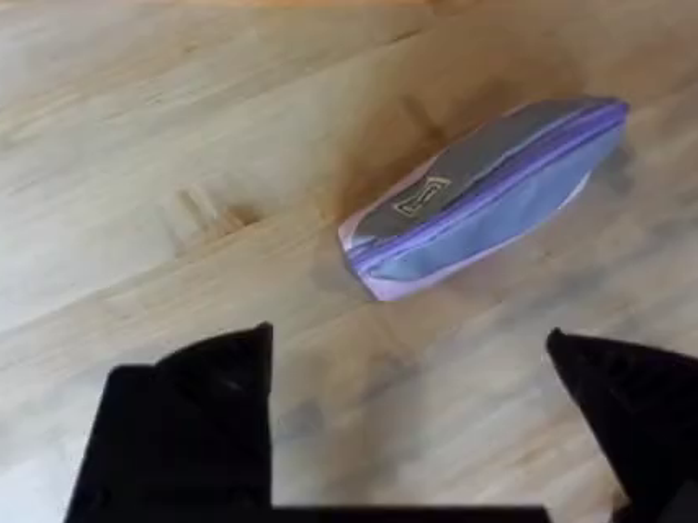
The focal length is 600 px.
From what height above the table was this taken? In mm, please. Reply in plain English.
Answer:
The camera is at 436 mm.
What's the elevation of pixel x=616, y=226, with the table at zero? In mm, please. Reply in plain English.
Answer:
Its height is 0 mm.
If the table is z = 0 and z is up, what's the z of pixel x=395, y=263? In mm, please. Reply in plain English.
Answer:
Its height is 37 mm.
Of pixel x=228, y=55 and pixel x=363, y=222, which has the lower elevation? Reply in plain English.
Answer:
Pixel x=228, y=55 is lower.
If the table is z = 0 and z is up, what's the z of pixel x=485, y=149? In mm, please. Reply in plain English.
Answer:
Its height is 74 mm.
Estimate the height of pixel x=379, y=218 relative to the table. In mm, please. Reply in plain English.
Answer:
It's 40 mm up.
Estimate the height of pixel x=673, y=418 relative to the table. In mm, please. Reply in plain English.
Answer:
Its height is 312 mm.
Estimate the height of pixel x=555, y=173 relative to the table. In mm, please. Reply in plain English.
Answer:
Its height is 78 mm.
